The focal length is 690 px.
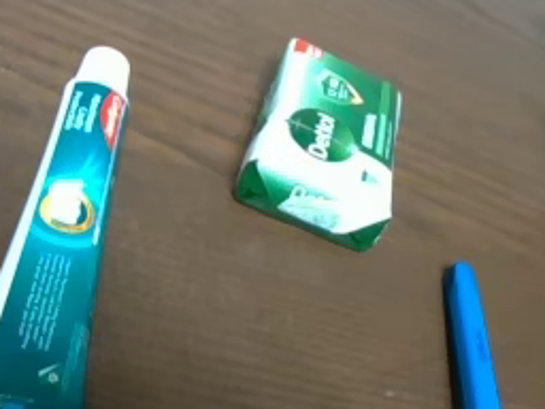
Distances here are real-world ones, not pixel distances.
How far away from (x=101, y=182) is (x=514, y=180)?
0.703 feet

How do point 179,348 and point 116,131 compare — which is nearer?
point 179,348

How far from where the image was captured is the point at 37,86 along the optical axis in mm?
276

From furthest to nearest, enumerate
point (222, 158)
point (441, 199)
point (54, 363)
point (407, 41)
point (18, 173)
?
point (407, 41), point (441, 199), point (222, 158), point (18, 173), point (54, 363)

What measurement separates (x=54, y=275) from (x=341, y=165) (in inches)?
4.31

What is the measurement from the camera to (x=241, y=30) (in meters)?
0.349

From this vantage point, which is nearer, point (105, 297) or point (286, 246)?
point (105, 297)

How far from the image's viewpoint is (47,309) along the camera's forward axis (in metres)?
0.201

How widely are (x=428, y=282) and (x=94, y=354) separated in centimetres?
13.5

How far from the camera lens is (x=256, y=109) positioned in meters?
0.313

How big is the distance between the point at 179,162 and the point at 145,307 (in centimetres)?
6.8

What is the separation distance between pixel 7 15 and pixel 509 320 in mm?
236

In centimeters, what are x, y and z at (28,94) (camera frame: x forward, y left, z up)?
(27.2, 8.6, 3.9)

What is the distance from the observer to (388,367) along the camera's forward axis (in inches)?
9.58

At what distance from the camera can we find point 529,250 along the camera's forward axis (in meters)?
0.317

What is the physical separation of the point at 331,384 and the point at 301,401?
1.4 cm

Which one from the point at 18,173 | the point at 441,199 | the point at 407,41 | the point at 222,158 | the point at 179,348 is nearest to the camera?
the point at 179,348

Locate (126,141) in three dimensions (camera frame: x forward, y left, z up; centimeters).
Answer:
(27.3, 5.3, 2.2)

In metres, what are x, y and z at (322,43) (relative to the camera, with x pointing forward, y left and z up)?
(0.368, -0.027, 0.082)

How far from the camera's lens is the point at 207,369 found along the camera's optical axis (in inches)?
8.63

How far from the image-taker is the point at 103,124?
245mm

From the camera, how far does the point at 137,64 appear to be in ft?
1.000
